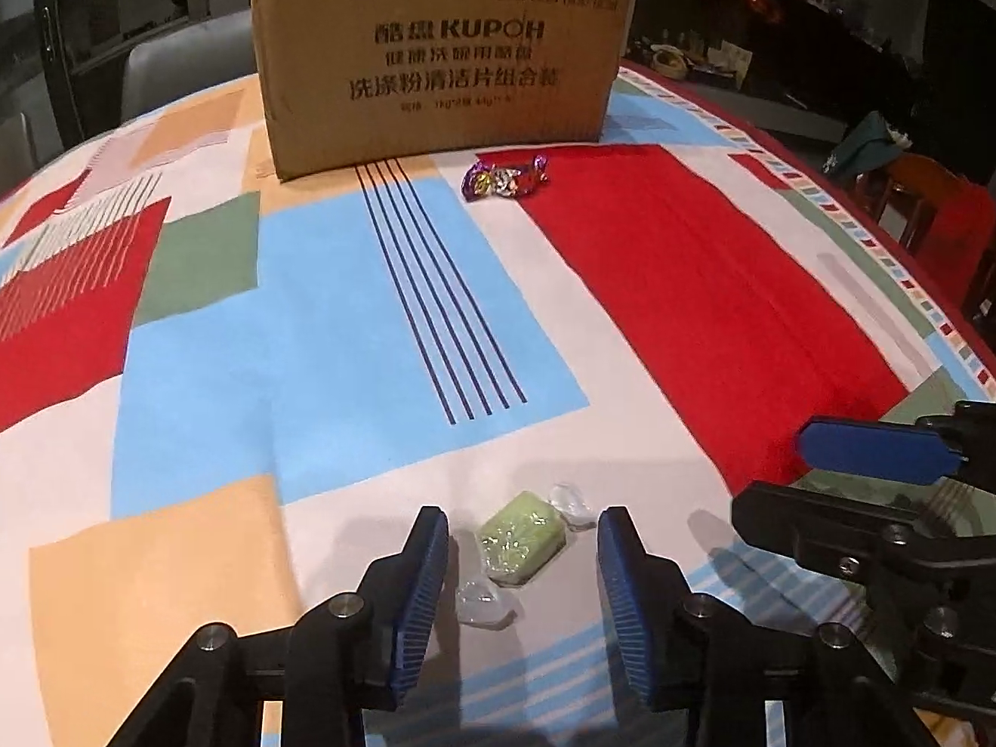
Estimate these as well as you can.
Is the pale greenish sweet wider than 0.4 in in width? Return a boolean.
true

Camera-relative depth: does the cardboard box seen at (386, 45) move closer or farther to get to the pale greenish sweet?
closer

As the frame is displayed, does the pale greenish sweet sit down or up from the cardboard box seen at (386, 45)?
down

